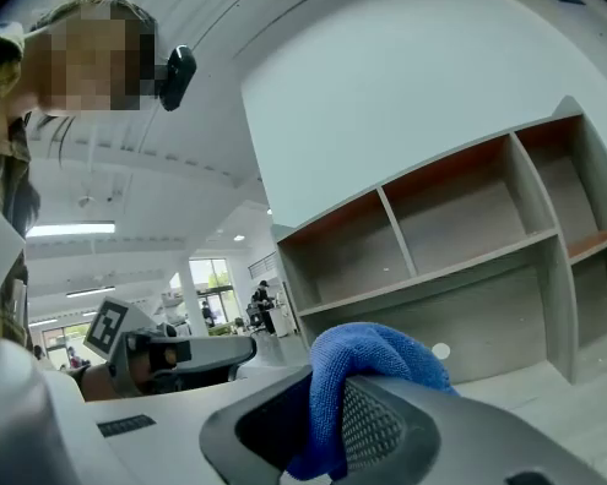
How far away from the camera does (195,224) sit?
9.862 ft

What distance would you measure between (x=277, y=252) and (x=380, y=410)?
48.4cm

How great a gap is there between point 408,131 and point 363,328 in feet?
1.93

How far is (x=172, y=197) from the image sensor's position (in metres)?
2.24

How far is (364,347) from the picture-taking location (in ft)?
0.26

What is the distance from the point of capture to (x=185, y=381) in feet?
0.49

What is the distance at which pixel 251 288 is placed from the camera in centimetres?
420.2

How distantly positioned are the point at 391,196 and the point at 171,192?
8.639 ft

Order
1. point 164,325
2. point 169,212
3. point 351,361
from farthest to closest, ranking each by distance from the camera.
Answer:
1. point 169,212
2. point 164,325
3. point 351,361

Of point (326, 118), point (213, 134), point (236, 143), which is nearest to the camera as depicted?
point (326, 118)

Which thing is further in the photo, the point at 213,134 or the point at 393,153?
the point at 213,134

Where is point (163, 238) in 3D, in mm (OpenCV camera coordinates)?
(-2474, -144, 2961)

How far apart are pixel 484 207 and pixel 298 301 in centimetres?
54.3

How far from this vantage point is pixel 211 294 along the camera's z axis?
151.54 inches

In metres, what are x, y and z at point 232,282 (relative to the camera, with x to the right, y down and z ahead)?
(-1.710, 0.913, 4.265)

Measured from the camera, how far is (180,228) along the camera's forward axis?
115.95 inches

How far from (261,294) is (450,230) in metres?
4.17

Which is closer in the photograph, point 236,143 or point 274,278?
point 236,143

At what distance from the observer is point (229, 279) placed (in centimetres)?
426.5

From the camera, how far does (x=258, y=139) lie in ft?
2.68

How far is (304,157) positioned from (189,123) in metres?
1.58

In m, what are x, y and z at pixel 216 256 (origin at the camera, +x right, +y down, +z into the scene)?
(-1.965, 0.279, 4.046)
